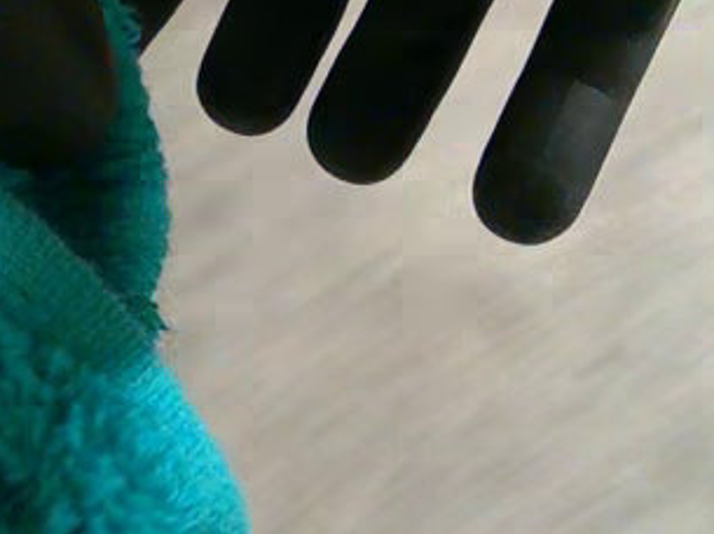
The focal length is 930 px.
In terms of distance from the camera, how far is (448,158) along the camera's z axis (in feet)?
1.905

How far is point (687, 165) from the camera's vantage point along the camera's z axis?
60.9 cm

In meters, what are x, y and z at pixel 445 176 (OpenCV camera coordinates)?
(0.053, -0.056, 0.577)

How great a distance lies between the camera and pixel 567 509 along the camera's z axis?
553 millimetres

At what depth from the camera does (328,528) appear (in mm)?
525

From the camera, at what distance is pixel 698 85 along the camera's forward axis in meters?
0.622

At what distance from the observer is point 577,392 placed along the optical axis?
0.567m

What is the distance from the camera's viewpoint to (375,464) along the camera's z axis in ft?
1.760

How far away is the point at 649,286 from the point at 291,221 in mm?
223

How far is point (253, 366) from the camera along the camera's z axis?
1.749 ft

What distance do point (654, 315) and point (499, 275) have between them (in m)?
0.097

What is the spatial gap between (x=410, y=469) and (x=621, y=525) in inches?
4.95

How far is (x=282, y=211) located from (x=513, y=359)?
162mm

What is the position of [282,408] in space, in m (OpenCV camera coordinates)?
(-0.044, 0.080, 0.532)

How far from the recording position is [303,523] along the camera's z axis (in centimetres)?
52.3

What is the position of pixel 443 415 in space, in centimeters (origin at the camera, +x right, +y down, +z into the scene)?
(4.8, 8.5, 54.9)
